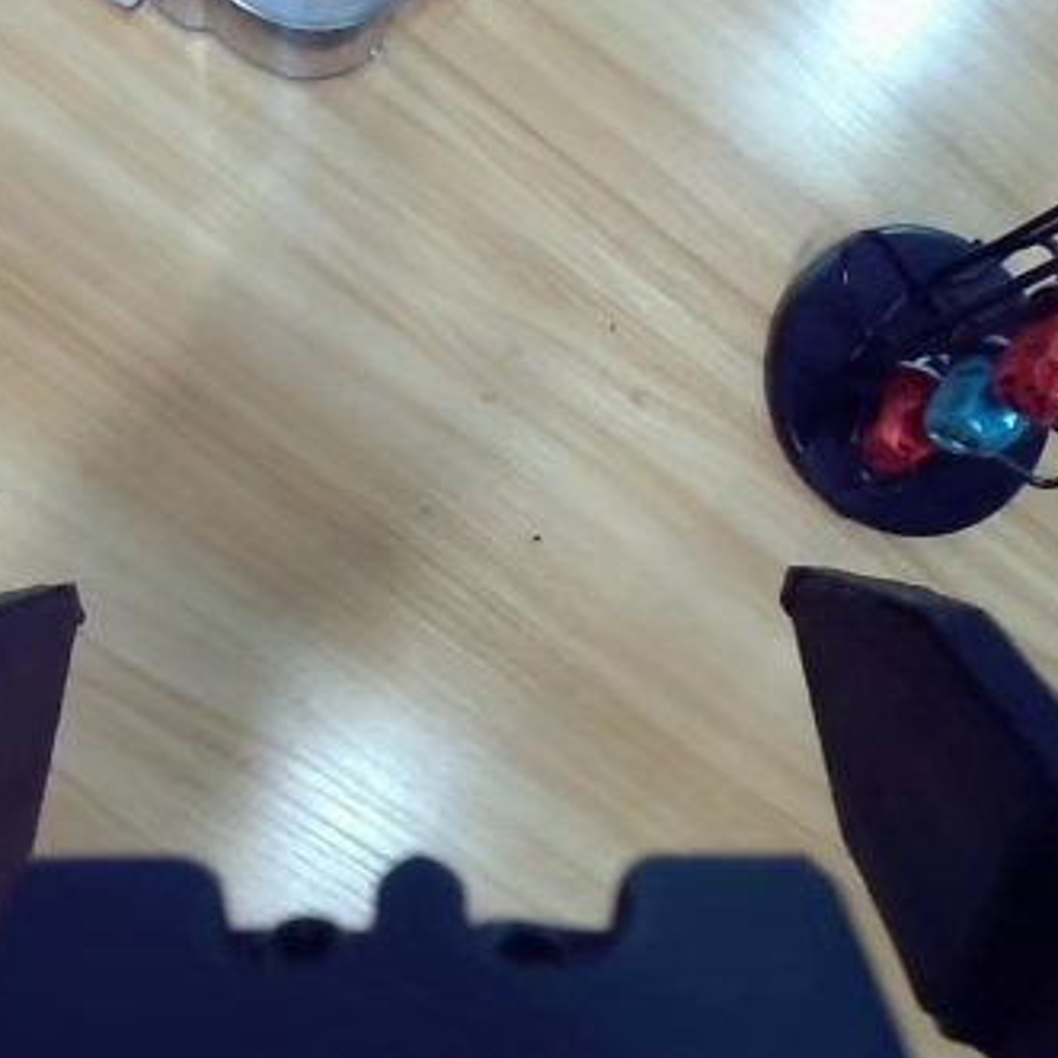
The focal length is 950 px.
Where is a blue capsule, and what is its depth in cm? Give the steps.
Location: (970, 423)
Edges: (949, 373), (989, 453)
Apparent span = √((989 - 949)² + (453 - 373)²) = 89 px
True span ≈ 2.6 cm
Distance from the camera = focal length × true span / apparent span = 950 × 2.6 / 89 = 27.8 cm
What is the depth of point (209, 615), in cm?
29.8
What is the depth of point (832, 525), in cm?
33.7
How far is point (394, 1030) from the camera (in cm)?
4.9
